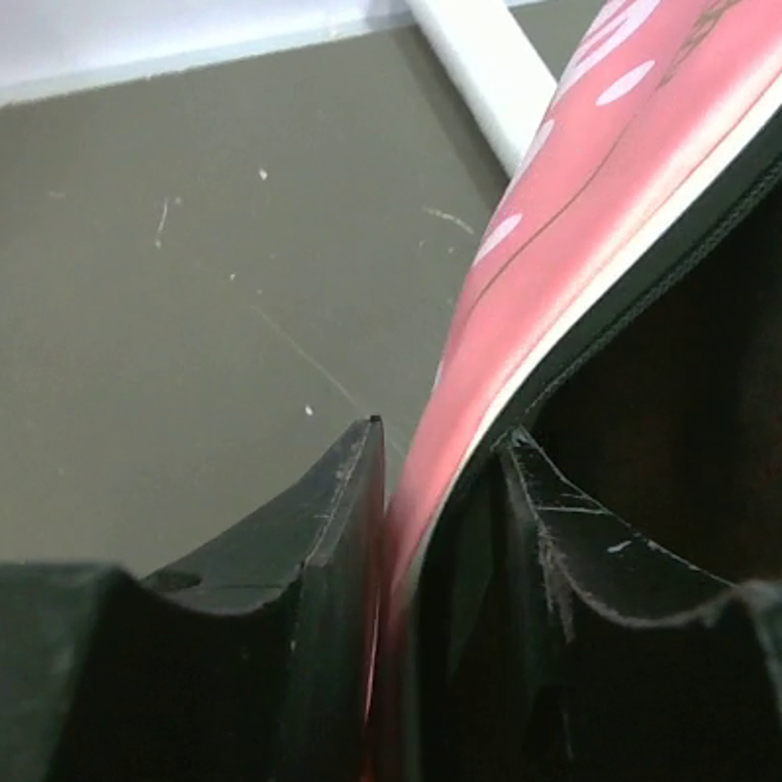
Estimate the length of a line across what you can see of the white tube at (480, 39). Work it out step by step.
Actual size: about 6.3 cm
Edge pixels: (444, 62), (514, 19)
Apparent size = sqrt((514 - 444)^2 + (62 - 19)^2) = 82 px
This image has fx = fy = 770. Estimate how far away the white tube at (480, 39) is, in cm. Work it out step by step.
Distance = focal length * actual size / apparent size = 770 * 6.3 / 82 = 59.2 cm
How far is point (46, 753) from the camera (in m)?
0.031
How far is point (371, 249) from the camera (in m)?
0.524
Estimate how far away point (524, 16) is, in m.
0.693
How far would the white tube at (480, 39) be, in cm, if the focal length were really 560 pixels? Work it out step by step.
Distance = focal length * actual size / apparent size = 560 * 6.3 / 82 = 43.0 cm
